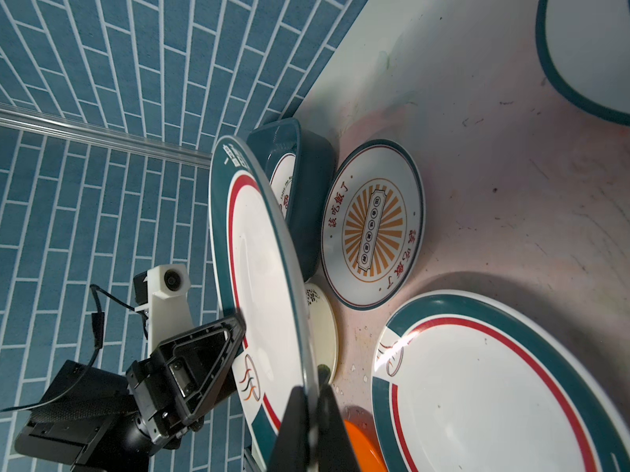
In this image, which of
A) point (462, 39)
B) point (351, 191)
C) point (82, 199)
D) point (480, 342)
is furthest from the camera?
point (82, 199)

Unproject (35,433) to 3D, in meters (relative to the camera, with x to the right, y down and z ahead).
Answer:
(-0.228, 0.150, 0.204)

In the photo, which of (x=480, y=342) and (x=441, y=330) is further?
(x=441, y=330)

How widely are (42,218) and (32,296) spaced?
6.42 inches

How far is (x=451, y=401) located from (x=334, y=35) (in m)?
0.510

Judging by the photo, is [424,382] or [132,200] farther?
[132,200]

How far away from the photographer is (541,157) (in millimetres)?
181

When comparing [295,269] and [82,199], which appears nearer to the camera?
[295,269]

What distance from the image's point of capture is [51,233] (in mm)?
587

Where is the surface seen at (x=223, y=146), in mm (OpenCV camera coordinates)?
(-52, -48, 154)

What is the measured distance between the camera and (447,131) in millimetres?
246

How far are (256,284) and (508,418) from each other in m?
0.190

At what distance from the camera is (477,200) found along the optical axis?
0.216 metres

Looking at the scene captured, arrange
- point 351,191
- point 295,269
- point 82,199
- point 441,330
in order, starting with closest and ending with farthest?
1. point 295,269
2. point 441,330
3. point 351,191
4. point 82,199

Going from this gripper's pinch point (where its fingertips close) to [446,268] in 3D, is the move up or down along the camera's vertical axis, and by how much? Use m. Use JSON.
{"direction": "up", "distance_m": 0.027}

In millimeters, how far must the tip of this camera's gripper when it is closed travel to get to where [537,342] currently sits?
150

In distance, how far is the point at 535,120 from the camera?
187 millimetres

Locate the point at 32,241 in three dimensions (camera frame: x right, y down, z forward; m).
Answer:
(-0.620, 0.012, 0.567)

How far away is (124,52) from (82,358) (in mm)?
590

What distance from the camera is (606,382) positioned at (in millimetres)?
143

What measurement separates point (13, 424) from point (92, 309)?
0.223 metres

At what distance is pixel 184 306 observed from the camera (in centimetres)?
25.0

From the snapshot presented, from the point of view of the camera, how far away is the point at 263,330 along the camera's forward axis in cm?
17.3

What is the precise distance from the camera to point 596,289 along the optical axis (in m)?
0.151

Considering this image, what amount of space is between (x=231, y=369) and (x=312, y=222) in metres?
0.226

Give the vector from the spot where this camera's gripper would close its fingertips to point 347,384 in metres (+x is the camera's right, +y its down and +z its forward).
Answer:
(0.044, 0.121, 0.238)

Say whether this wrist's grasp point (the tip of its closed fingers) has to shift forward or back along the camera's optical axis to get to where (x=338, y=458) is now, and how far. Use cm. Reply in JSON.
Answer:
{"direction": "back", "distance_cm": 3.1}
